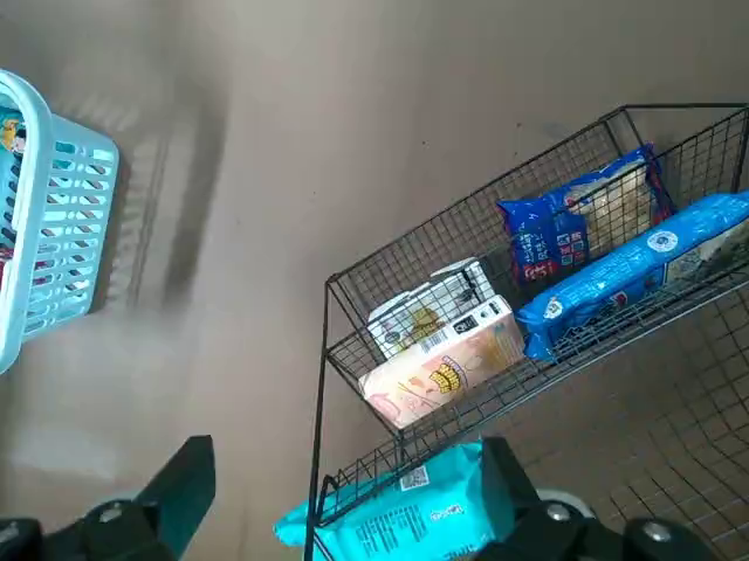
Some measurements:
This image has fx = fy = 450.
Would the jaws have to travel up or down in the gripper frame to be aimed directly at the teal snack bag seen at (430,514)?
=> In the gripper's frame, the vertical direction toward the teal snack bag seen at (430,514) is down.
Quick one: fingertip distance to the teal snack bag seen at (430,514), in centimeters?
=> The fingertips are 10.5 cm from the teal snack bag seen at (430,514).
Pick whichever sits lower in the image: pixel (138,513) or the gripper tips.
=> Pixel (138,513) is lower in the image.
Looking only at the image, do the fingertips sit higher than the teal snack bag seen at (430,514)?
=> Yes.
